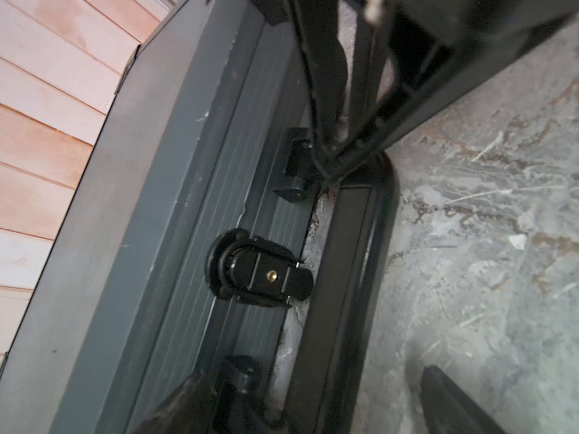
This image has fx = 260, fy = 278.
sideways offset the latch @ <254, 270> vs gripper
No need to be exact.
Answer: Estimate: 3 centimetres left.
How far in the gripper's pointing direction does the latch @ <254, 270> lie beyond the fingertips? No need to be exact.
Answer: Approx. 4 centimetres.
